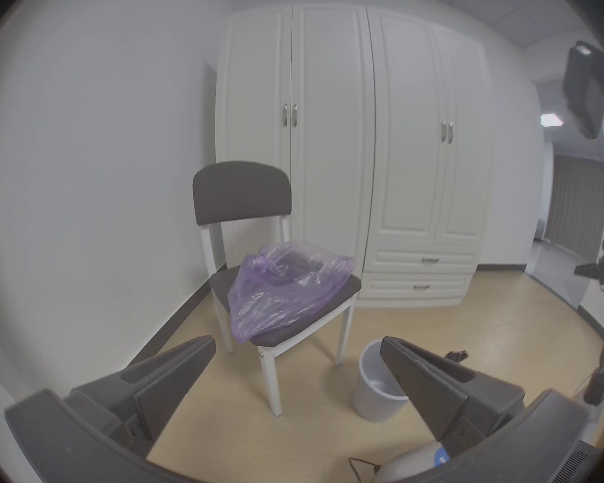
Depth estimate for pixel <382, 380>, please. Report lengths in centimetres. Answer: Pixel <382, 380> appears at a camera distance of 57 centimetres.
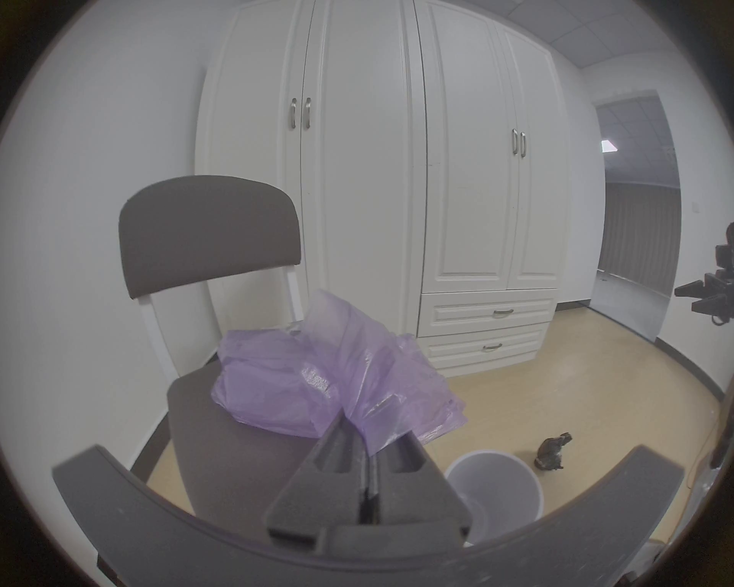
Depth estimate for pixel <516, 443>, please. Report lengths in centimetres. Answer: Pixel <516, 443> appears at a camera distance of 50 centimetres.
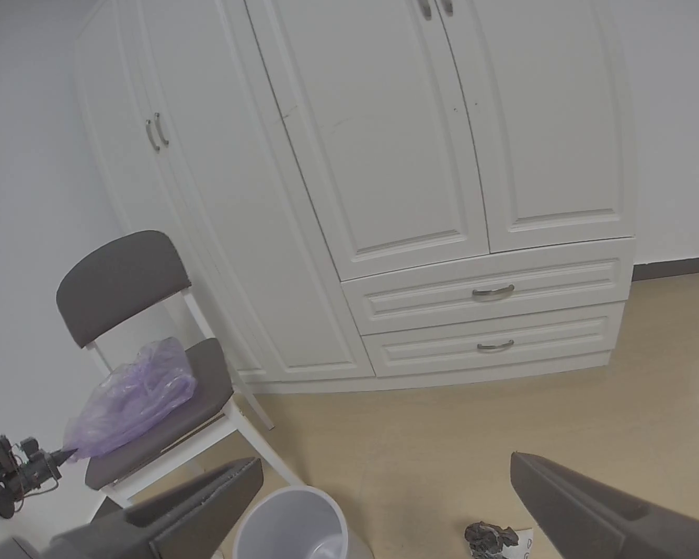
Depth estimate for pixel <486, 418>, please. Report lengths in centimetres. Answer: Pixel <486, 418> appears at a camera distance of 65 centimetres.
